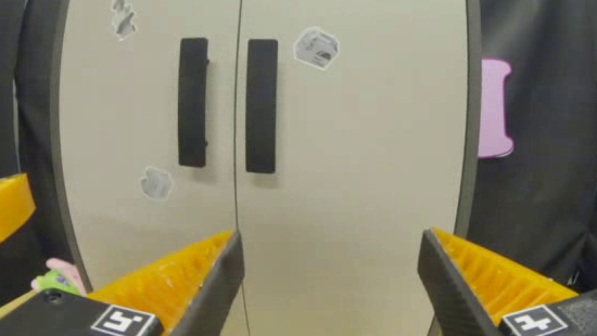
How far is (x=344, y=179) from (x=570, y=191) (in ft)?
3.209

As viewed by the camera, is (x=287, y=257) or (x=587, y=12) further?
(x=587, y=12)

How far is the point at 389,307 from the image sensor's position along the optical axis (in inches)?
17.06

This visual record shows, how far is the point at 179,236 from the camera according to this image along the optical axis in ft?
1.372

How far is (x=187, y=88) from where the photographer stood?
32.9 centimetres

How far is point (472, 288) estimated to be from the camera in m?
0.102

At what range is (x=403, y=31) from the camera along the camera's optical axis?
1.085 feet

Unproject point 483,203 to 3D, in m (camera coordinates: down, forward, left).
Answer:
(0.141, 0.930, -0.541)

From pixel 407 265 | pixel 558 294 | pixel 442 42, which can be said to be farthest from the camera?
pixel 407 265

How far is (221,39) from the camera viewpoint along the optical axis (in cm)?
34.8

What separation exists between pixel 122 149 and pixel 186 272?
32.5 cm

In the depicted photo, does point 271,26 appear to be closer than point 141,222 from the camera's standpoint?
Yes

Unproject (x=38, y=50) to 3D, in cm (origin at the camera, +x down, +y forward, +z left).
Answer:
(-35.2, 80.0, 82.3)

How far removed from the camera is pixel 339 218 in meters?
0.395

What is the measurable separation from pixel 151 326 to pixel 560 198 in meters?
1.210

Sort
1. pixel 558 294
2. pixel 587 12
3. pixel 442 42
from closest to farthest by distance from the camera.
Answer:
pixel 558 294
pixel 442 42
pixel 587 12

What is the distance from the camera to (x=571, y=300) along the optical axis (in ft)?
0.236

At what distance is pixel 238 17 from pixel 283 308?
418 millimetres

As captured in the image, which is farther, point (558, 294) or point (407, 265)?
point (407, 265)

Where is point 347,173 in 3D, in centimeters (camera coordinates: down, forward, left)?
(0.8, 37.9, -5.4)

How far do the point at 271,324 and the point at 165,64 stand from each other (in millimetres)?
414

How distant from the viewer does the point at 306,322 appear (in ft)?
1.482

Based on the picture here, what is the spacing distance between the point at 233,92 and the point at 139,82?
118 mm
